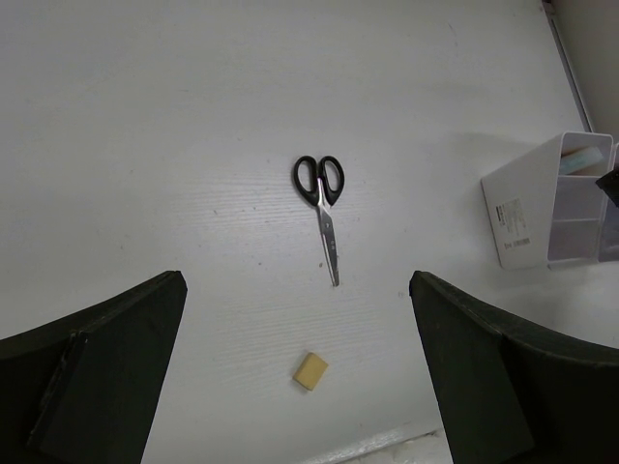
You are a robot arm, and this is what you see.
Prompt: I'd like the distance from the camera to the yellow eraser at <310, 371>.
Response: approximately 389 mm

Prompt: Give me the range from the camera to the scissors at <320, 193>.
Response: approximately 453 mm

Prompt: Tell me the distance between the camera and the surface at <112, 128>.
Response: approximately 389 mm

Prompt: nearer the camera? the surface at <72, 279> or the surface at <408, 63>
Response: the surface at <72, 279>

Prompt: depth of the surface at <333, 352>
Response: approximately 413 mm

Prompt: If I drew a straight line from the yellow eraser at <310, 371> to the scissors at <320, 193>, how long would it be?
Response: approximately 201 mm

